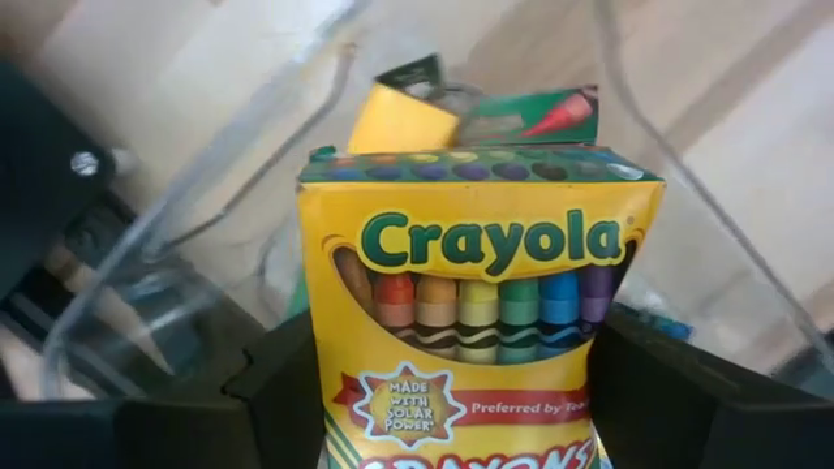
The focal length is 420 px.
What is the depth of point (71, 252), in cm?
20.3
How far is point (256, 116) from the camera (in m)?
0.197
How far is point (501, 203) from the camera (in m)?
0.072
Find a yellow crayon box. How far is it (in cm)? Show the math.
Pixel: (473, 242)
Edges: (312, 306), (607, 306)
Size in the image = 607 − 312 = 295 px
Actual size ≈ 5.6 cm
Distance = focal length × actual size / size in the image = 420 × 5.6 / 295 = 8.0 cm
